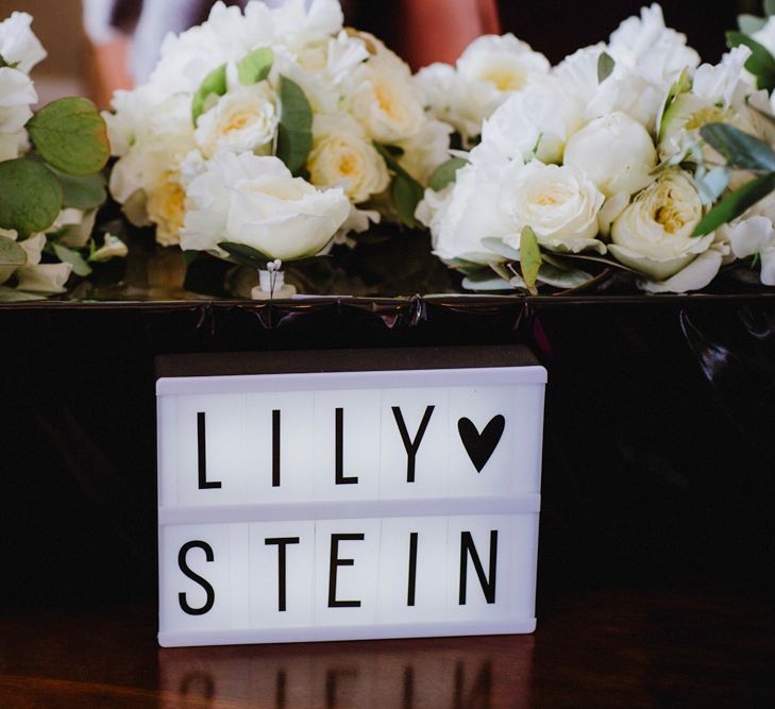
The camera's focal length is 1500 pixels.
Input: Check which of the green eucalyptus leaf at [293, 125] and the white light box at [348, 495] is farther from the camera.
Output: The green eucalyptus leaf.
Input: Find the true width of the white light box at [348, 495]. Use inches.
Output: 8.2 in.
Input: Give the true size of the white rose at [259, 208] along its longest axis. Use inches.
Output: 3.6 in.
